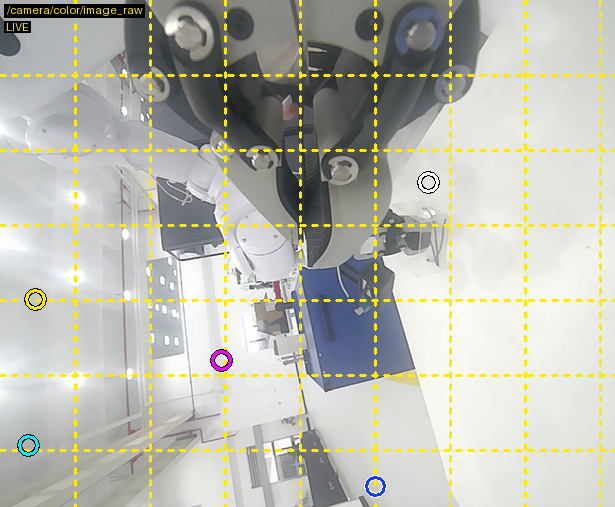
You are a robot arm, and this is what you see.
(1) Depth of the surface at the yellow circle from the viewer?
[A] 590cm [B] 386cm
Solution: B
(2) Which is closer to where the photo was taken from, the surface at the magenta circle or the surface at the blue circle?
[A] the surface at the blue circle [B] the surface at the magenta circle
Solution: A
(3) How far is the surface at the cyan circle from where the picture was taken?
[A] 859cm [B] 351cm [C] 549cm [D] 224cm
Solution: B
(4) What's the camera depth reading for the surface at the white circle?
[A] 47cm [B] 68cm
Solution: A
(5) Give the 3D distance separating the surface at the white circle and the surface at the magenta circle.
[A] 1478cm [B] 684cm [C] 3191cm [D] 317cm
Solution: B
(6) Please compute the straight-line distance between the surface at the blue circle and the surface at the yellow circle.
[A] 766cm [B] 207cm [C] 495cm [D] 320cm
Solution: C
